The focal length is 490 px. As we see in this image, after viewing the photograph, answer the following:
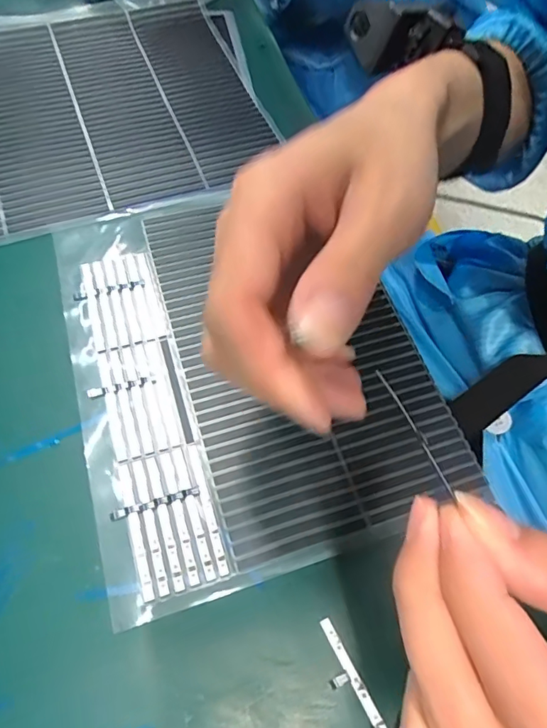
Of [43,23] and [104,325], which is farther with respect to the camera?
[43,23]

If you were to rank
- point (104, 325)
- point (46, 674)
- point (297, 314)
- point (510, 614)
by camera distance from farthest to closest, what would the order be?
point (104, 325)
point (46, 674)
point (297, 314)
point (510, 614)

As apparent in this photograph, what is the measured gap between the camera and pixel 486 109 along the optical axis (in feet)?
0.834

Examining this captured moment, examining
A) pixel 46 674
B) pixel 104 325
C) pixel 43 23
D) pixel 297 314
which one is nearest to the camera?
pixel 297 314

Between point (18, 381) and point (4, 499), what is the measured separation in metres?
0.061

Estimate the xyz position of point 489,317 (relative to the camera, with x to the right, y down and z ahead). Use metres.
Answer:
(0.173, -0.037, 0.395)

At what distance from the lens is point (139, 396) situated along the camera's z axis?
0.828ft

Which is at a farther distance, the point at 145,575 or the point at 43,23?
the point at 43,23

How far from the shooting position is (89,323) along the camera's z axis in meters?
0.270

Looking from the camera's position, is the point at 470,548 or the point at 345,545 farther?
the point at 345,545

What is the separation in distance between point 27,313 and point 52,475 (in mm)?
95

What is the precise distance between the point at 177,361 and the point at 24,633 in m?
0.136

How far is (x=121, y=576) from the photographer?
0.691 feet

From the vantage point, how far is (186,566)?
214 mm

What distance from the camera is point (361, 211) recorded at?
0.159m

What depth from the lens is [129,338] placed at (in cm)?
26.8

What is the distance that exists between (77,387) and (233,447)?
0.087m

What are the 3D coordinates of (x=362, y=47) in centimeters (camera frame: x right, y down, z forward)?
(4.8, -17.1, 26.6)

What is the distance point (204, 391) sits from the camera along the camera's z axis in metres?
0.256

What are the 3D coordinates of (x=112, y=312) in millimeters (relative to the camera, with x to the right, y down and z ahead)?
(-90, -29, 276)

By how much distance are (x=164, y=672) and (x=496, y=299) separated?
35.6 centimetres

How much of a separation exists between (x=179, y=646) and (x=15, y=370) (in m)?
0.157

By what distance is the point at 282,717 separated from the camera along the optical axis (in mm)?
190
